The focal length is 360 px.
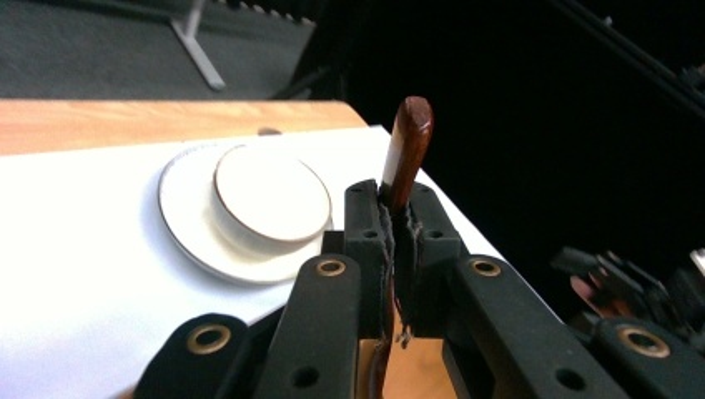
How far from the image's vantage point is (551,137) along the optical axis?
3.849 ft

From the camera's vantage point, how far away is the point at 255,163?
0.349 m

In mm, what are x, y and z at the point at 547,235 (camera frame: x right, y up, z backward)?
(684, -126, -1244)

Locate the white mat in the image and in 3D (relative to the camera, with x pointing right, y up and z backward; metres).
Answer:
(75, 241), at (-0.220, -0.034, -0.285)

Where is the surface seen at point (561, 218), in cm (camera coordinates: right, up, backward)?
(70.9, -6.6, -120.6)

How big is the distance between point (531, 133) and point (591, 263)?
94.9 centimetres

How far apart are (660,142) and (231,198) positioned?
1.210m

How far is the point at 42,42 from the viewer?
126.7 cm

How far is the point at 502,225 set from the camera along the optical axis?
52.39 inches

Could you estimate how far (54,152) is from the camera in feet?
1.140

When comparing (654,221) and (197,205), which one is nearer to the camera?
(197,205)

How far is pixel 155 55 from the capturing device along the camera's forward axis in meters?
1.534

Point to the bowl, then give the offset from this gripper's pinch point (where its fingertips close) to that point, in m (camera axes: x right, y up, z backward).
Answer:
(266, 195), offset (-0.087, 0.010, -0.217)

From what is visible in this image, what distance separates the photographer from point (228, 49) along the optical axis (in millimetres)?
1879

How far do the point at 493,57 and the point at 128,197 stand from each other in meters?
1.238

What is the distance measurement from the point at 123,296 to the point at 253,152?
0.167 metres

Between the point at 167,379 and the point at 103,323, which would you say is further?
the point at 103,323

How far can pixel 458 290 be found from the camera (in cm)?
7.0

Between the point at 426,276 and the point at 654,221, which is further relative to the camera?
the point at 654,221
